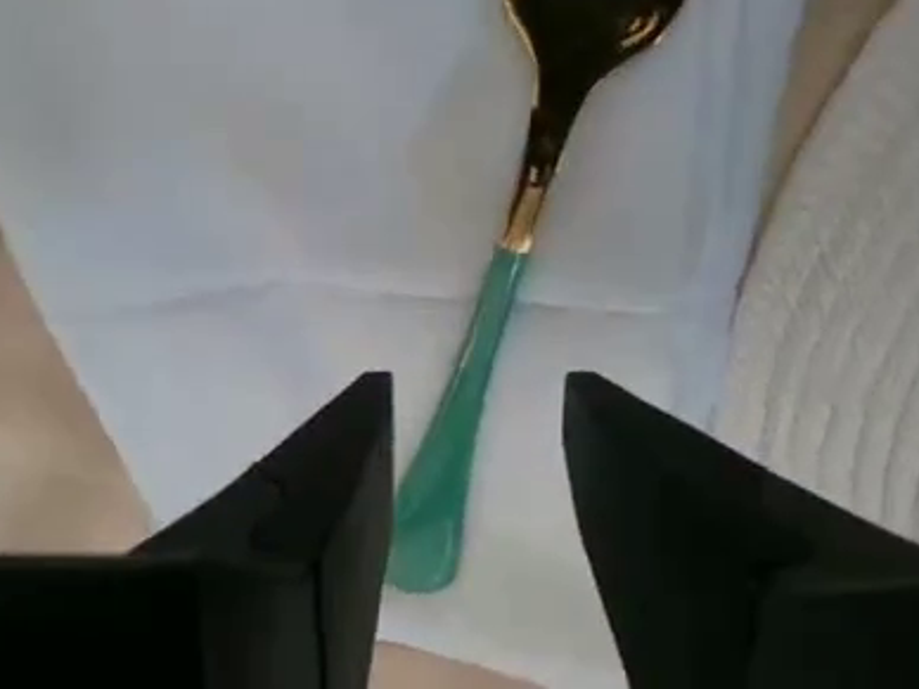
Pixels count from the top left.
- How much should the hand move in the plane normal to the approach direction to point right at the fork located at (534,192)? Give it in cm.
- right by 1.4 cm and up by 2.4 cm
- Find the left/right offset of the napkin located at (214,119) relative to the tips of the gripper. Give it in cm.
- left by 4.1 cm
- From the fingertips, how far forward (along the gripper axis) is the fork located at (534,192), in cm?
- 2.8 cm
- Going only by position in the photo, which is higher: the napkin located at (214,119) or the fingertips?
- the napkin located at (214,119)
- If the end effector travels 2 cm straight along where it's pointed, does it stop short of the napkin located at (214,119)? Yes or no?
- yes
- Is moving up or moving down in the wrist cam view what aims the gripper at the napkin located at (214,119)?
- up
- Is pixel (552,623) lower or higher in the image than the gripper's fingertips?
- lower
